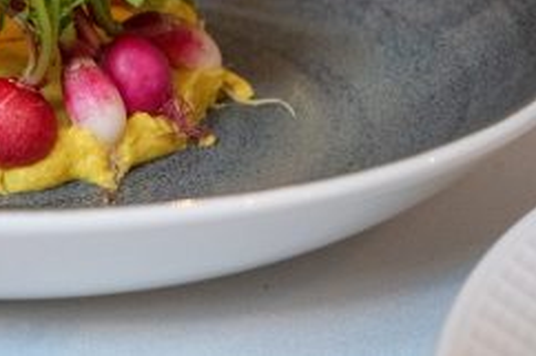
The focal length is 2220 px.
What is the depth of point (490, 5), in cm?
54.3
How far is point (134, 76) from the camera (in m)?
0.515
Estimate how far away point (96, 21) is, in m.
0.533
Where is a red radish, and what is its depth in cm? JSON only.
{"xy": [178, 40], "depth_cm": 53.3}
